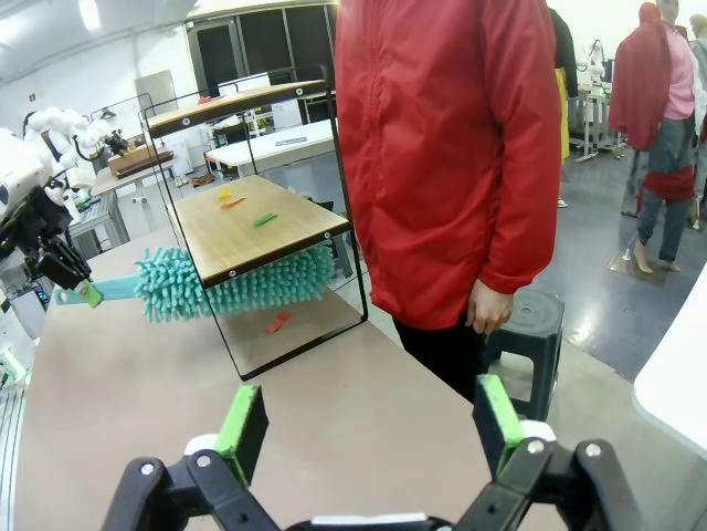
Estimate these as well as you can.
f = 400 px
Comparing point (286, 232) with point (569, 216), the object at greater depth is point (569, 216).
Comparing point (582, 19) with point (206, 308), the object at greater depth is point (582, 19).
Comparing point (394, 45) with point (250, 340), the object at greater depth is point (250, 340).
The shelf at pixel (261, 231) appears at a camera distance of 20.9 inches.
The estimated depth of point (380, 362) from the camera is 20.1 inches.
